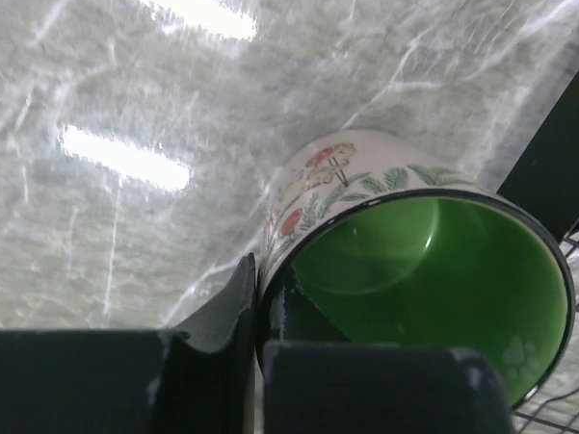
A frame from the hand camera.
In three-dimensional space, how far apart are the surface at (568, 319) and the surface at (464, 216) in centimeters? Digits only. 5.4
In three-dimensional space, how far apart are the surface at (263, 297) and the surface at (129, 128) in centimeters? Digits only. 13.5
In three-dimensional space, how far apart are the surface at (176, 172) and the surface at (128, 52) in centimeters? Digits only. 6.2
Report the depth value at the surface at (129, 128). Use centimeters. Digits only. 19.3
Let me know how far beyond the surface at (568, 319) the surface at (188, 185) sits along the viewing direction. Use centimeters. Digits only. 9.0
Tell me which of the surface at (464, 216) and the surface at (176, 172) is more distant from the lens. surface at (176, 172)
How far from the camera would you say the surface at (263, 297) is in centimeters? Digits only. 10.4
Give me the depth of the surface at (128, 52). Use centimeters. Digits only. 18.0
